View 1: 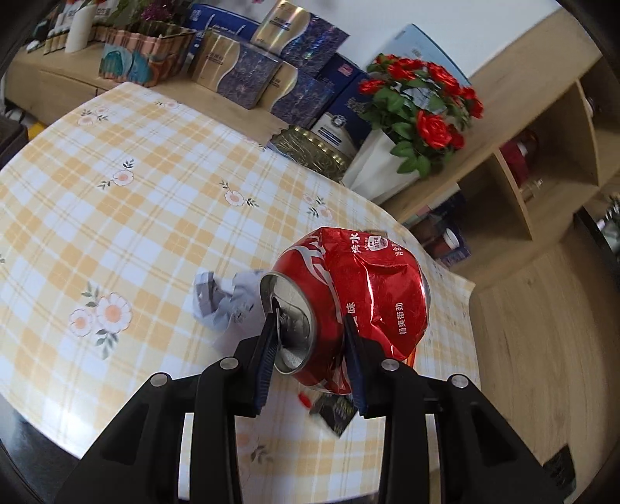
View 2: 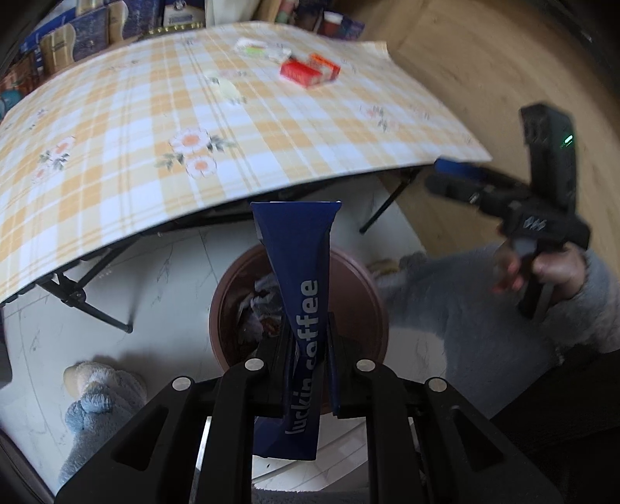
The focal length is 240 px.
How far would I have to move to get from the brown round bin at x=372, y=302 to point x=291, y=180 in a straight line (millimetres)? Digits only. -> 245
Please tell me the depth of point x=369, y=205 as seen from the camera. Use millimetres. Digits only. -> 929
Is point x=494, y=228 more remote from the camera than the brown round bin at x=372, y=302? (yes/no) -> yes
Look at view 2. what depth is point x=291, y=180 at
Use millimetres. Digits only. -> 200
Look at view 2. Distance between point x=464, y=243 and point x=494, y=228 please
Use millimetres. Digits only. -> 141
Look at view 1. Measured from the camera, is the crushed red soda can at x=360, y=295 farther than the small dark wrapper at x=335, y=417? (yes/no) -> no
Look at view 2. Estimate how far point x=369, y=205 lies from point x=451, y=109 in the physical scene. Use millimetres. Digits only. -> 507
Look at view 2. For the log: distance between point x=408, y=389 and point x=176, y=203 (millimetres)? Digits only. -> 181
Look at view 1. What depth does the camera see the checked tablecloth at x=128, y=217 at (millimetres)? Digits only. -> 216
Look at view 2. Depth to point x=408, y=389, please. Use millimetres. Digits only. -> 67
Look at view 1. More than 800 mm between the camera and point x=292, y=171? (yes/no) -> no
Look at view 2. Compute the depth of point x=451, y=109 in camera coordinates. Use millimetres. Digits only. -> 581
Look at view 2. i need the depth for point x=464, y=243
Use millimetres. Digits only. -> 758
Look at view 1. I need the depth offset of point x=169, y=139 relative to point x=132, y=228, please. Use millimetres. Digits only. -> 89
